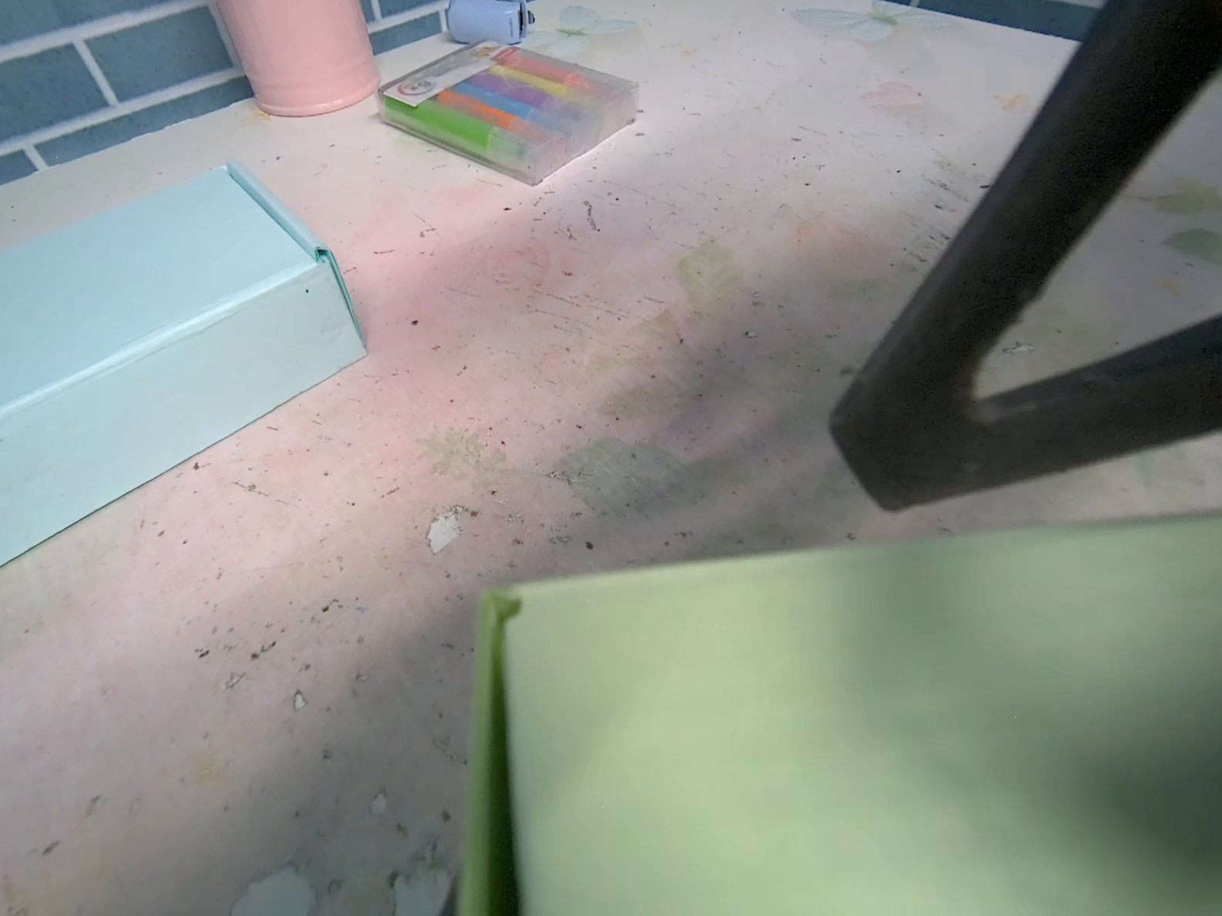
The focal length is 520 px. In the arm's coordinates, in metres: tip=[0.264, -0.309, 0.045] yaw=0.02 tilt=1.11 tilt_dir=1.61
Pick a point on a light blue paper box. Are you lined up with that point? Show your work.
Light blue paper box: at (25, 382)
Where the gripper would land, going straight down: (548, 826)
Offset right in the image: about -0.161 m
Offset up in the image: about 0.110 m
Image right, in the arm's axes = (cos(yaw), sin(yaw)) = (cos(0.02), sin(0.02)) = (1.000, 0.020)
Image up, in the arm's axes = (-sin(yaw), cos(yaw)) = (-0.020, 1.000)
Move = offset right * image right + offset up * image up = -0.161 * (1.000, 0.020) + 0.110 * (-0.020, 1.000) = (-0.163, 0.107) m
Target = tip + move = (0.264, -0.309) + (-0.163, 0.107) = (0.101, -0.202) m
Length of the move = sqrt((-0.163)^2 + 0.107^2) = 0.195 m
Lined up (within 0.02 m)? 0.195 >= 0.02, so no
